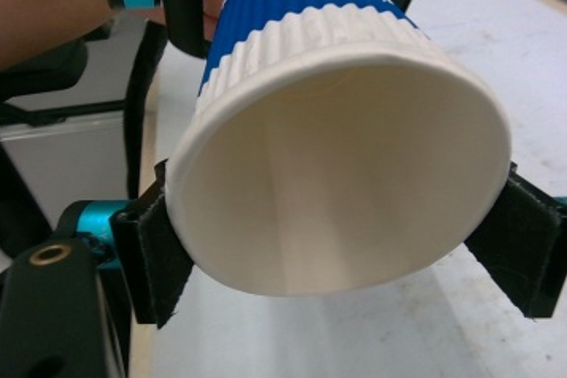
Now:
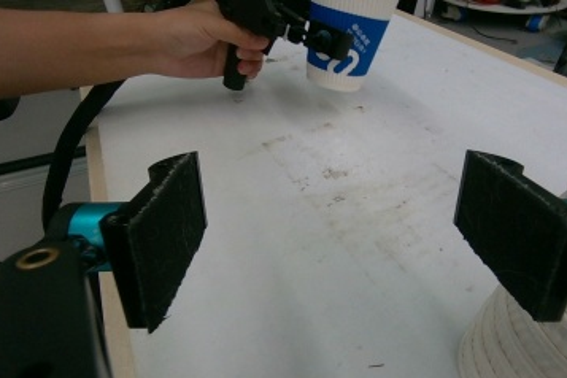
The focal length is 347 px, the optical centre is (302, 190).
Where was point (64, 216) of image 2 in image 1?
on the gripper
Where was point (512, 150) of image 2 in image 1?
out of view
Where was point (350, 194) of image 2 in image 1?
hidden
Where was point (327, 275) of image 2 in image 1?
[389, 363]
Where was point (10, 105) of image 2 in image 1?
[79, 75]
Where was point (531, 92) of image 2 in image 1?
out of view
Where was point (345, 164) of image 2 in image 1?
hidden
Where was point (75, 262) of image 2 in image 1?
on the gripper
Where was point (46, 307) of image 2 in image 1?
on the gripper
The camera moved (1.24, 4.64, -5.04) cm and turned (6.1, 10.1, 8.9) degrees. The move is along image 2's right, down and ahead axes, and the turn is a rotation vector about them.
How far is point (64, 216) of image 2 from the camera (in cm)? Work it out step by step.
Match in image 1: it moves with the camera, so can't triangulate
Depth ≈ 7.8 cm
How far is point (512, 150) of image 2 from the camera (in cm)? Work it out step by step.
Match in image 1: out of view, so can't triangulate
Depth ≈ 31.9 cm
